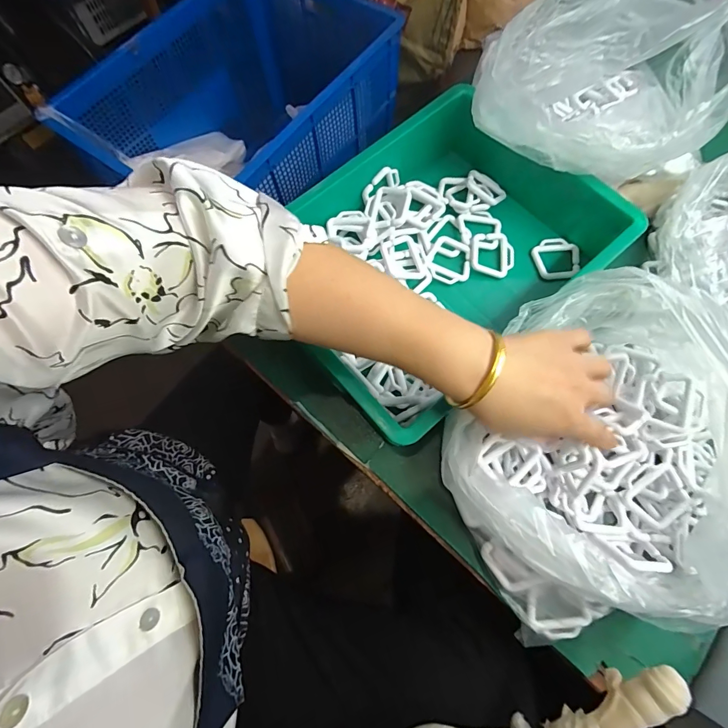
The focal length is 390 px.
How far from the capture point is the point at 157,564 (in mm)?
240

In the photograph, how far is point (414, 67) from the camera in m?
1.17

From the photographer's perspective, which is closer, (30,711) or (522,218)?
(30,711)

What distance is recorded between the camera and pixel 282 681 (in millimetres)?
390

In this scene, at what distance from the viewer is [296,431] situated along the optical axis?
1.09 meters

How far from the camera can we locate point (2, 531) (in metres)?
0.18

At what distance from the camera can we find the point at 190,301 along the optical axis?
0.835 feet

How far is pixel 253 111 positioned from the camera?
1.33 m

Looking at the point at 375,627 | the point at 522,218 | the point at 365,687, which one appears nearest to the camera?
the point at 365,687

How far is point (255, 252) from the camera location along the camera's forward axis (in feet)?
0.79

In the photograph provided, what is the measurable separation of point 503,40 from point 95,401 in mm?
703

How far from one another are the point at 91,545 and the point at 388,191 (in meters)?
0.43

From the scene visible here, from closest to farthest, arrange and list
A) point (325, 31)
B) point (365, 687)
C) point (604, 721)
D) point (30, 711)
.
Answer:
point (30, 711) → point (604, 721) → point (365, 687) → point (325, 31)

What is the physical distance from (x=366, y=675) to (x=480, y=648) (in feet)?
0.38

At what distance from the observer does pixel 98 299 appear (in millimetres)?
194

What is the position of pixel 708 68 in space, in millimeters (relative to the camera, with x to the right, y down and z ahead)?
(376, -323, 425)

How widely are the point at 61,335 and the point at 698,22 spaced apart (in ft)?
2.06

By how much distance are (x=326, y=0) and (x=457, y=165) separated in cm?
108.0

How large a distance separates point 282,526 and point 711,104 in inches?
46.08

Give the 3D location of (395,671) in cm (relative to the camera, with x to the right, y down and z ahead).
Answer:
(3.0, 30.1, 38.1)

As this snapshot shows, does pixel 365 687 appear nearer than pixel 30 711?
No

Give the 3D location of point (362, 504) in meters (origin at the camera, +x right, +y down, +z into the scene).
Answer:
(-0.004, 0.407, 1.123)

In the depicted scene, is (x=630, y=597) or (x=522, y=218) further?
(x=522, y=218)
